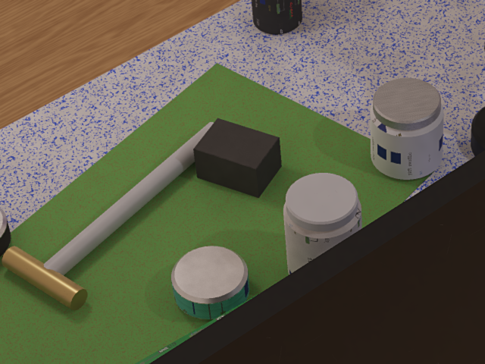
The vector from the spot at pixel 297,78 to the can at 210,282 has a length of 0.4 m.
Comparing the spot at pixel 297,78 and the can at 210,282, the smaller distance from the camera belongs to the can at 210,282.
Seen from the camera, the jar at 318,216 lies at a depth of 1.6 m.
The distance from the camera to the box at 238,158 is 1.8 m.
